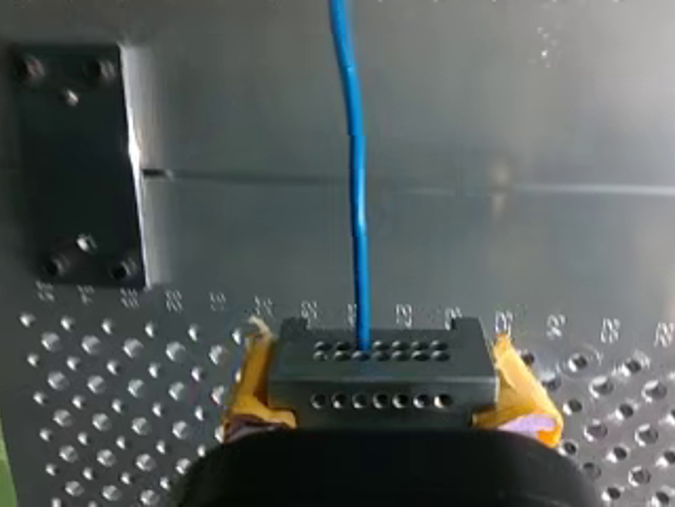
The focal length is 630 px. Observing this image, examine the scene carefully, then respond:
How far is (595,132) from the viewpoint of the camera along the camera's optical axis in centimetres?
22.2

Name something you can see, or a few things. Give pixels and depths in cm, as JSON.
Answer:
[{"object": "dark bolted plate", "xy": [76, 167], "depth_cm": 26.4}]

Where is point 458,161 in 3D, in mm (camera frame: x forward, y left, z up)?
(235, -45, 34)

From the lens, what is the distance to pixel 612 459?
25.6 cm

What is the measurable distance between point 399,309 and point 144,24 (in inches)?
5.75

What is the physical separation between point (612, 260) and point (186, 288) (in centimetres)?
17.3

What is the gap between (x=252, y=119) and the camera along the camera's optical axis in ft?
0.812

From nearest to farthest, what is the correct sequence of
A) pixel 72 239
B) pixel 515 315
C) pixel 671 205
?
pixel 671 205
pixel 515 315
pixel 72 239

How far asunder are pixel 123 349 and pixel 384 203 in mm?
137

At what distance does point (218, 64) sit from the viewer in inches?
9.61

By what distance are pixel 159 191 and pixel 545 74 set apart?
156 mm

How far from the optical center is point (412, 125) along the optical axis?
235mm

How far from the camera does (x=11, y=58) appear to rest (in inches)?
10.13

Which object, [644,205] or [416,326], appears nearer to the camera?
[644,205]

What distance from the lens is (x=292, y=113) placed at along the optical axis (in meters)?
0.243

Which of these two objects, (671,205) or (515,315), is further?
(515,315)

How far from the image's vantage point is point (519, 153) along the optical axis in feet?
0.754

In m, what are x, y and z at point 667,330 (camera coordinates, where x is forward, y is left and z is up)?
(0.237, -0.126, -0.029)
